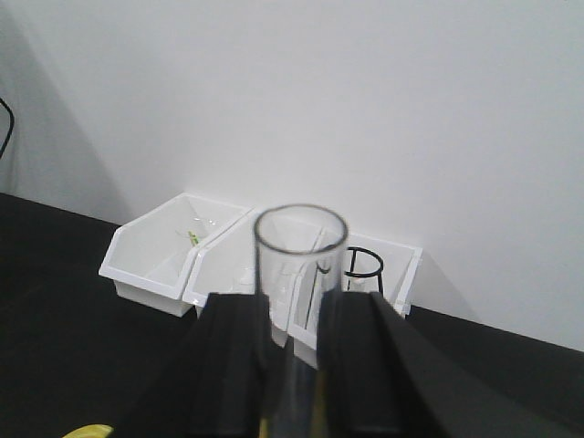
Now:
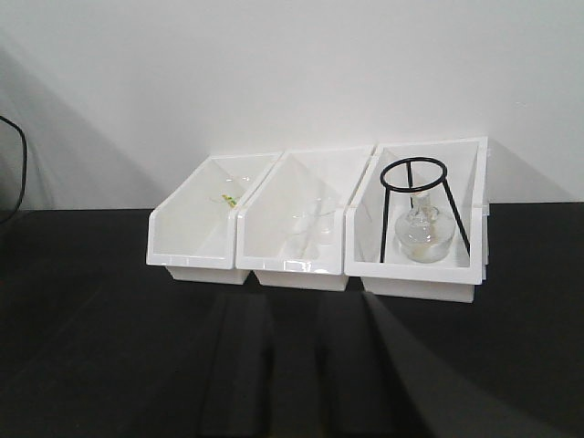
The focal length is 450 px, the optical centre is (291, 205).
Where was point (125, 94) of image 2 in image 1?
[127, 117]
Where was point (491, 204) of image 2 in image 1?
[412, 306]
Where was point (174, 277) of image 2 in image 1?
[118, 293]
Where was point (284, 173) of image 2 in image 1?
[247, 228]
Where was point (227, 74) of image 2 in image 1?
[225, 130]
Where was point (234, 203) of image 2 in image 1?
[196, 241]
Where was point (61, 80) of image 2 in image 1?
[72, 86]
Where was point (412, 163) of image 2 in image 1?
[357, 252]
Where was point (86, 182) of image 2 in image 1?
[58, 180]
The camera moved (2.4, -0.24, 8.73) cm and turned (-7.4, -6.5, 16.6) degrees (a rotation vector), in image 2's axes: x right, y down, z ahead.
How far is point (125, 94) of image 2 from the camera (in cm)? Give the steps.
Match in image 1: (127, 117)
Lens distortion: small
Without the rotation = (127, 117) rotated by (7.4, 6.5, -16.6) degrees = (152, 104)
Parallax in x = 152 − 125 = 27 px
Pixels from centre = 152 − 291 = -139 px
Depth = (focal length × move right − pixels from centre × move ahead) ÷ parallax = (450 × 2.4 − (-139) × 8.73) ÷ 27 = (1080 − (-1213.47)) ÷ 27 = 2293.47 ÷ 27 = 84.9 cm
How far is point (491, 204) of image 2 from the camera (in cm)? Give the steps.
Match in image 1: (412, 306)
Lens distortion: small
Without the rotation = (412, 306) rotated by (7.4, 6.5, -16.6) degrees = (482, 203)
Parallax in x = 482 − 491 = -9 px, too small to triangulate
Depth ≈ 70.9 cm
